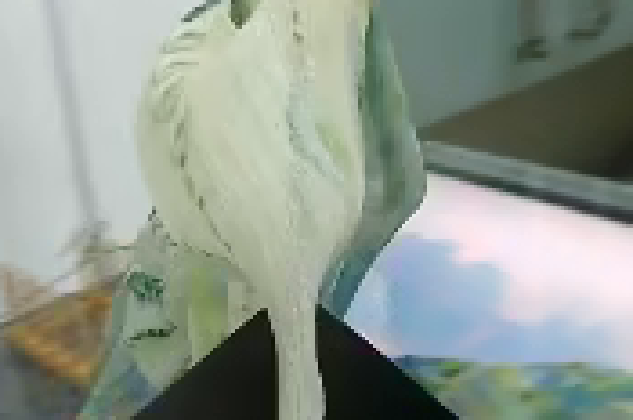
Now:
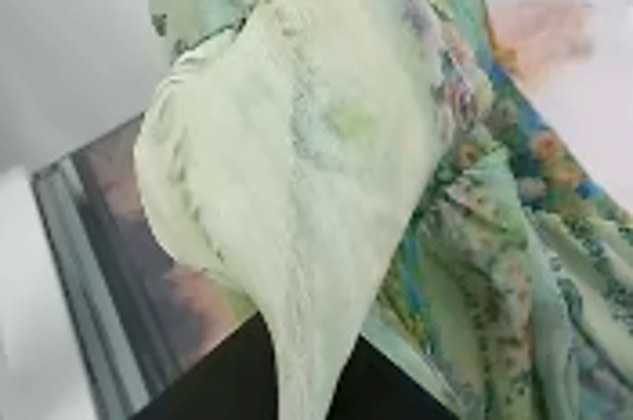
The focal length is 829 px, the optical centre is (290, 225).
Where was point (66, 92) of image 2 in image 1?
out of view
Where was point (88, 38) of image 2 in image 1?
out of view
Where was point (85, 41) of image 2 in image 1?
out of view
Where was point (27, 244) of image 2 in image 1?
out of view
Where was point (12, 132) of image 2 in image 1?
out of view
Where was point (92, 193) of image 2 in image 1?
out of view
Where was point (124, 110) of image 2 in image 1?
out of view
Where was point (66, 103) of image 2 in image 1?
out of view
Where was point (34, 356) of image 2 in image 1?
out of view
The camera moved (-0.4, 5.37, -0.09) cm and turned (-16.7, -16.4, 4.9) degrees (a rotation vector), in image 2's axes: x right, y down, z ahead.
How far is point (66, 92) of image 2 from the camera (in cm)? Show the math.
In image 1: out of view, so can't triangulate
Depth by eye ≈ 111.5 cm
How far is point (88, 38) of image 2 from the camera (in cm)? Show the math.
In image 1: out of view, so can't triangulate
Depth by eye ≈ 108.8 cm
